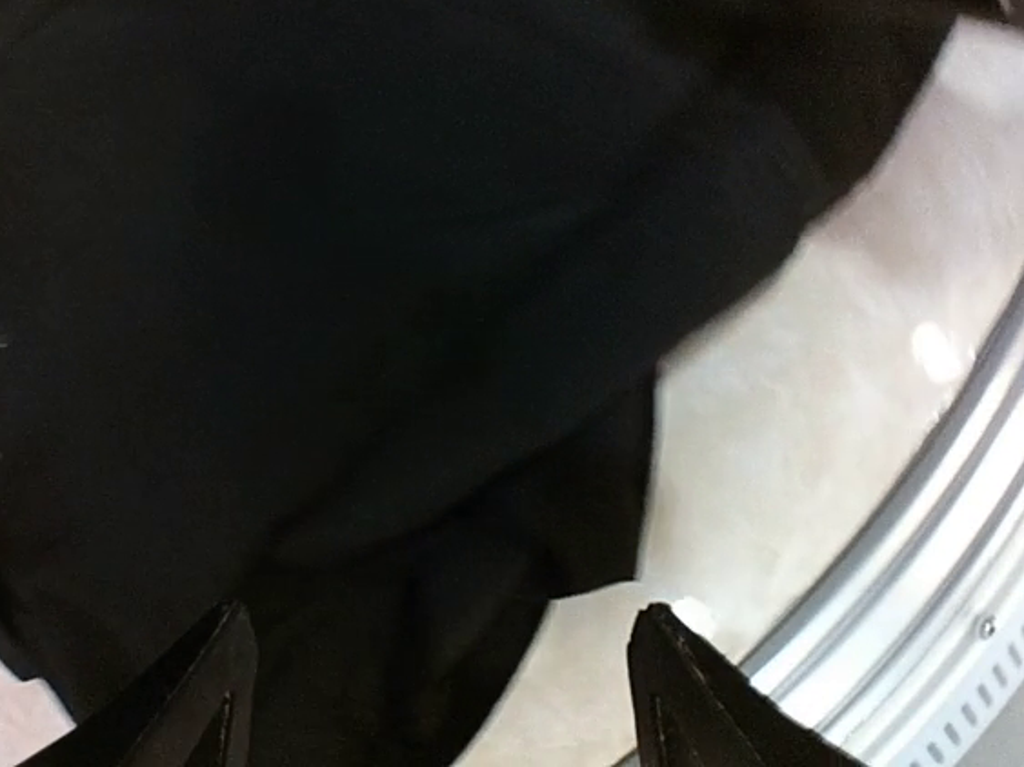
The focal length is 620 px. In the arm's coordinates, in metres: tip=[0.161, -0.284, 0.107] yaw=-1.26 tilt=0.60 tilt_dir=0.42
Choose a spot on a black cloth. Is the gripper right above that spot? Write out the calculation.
Black cloth: at (301, 222)
Spot straight below the gripper: (462, 542)
Offset right in the image ≈ -0.055 m
Offset up in the image ≈ 0.103 m
Image right, in the arm's axes = (cos(yaw), sin(yaw)) = (cos(-1.26), sin(-1.26)) = (0.306, -0.952)
Image up, in the arm's axes = (-sin(yaw), cos(yaw)) = (0.952, 0.306)
Move = offset right · image right + offset up · image up = -0.055 · (0.306, -0.952) + 0.103 · (0.952, 0.306) = (0.081, 0.084) m
New position = tip + move = (0.161, -0.284) + (0.081, 0.084) = (0.242, -0.200) m
Length of the move = √(0.081² + 0.084²) = 0.117 m
Lined up (within 0.02 m)? 0.117 ≥ 0.02, so no
